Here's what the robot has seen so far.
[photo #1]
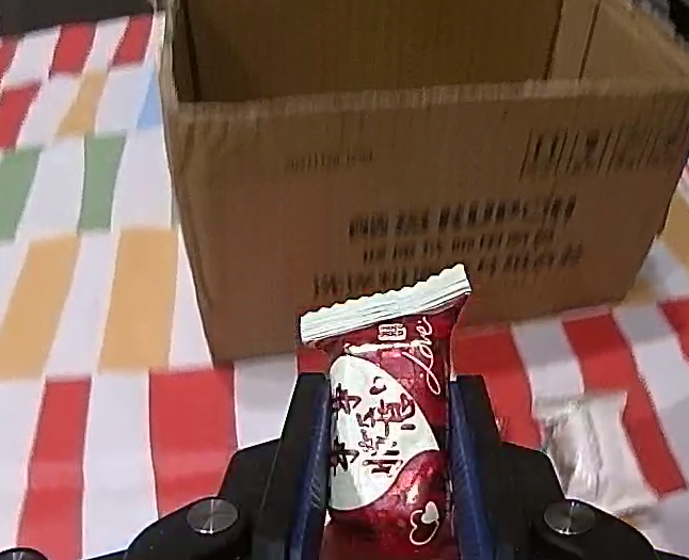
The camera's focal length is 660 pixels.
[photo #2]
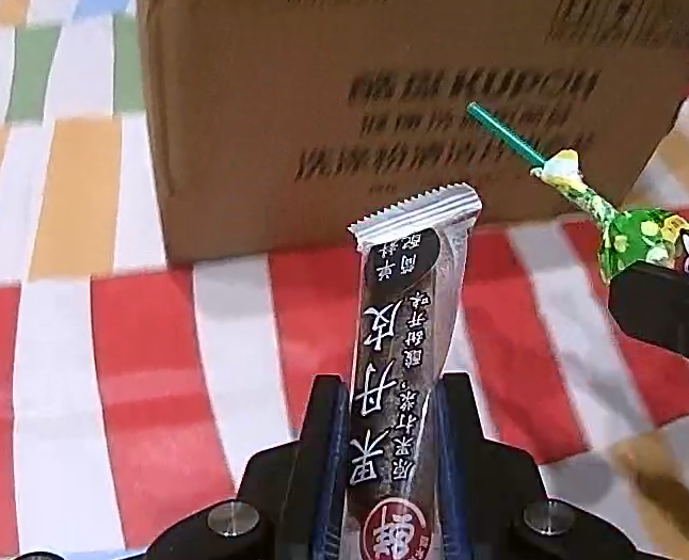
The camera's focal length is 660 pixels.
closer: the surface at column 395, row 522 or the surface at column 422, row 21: The surface at column 395, row 522.
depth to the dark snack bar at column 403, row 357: 12.3 centimetres.
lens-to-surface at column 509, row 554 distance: 7.6 centimetres.
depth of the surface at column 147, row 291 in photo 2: 26.0 centimetres.
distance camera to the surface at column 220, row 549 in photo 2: 7.7 centimetres.
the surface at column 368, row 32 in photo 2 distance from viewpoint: 19.7 centimetres.
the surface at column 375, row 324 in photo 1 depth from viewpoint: 12.0 centimetres.
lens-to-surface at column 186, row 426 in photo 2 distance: 22.5 centimetres.
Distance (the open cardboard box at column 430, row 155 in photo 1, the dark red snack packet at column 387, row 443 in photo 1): 15.7 centimetres.
